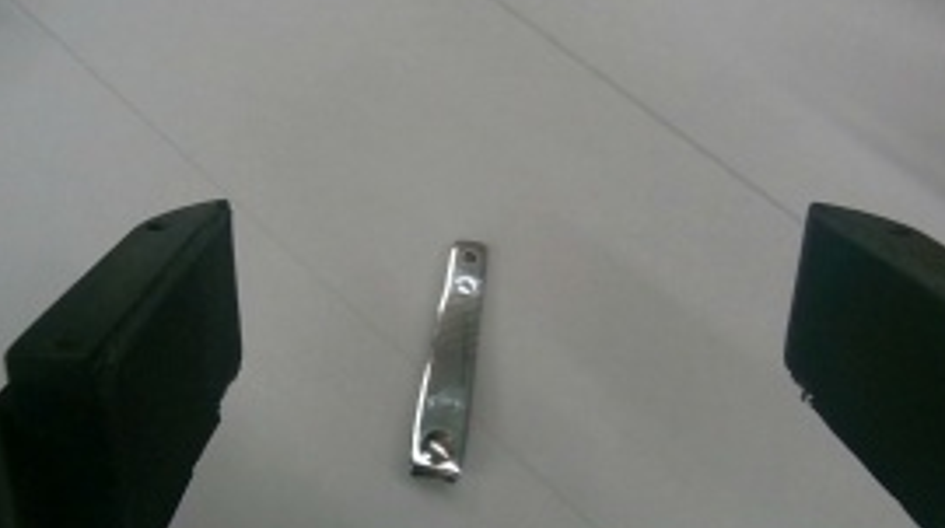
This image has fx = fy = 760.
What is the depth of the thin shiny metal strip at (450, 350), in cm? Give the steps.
True size ≈ 5.6 cm
Edge pixels: (435, 475), (463, 243)
Size in pixels = √((463 − 435)² + (475 − 243)²) = 234 px
Distance from the camera = focal length × true size ÷ size in pixels = 760 × 5.6 ÷ 234 = 18.2 cm
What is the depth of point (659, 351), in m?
0.186
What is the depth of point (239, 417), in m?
0.184
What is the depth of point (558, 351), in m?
0.187
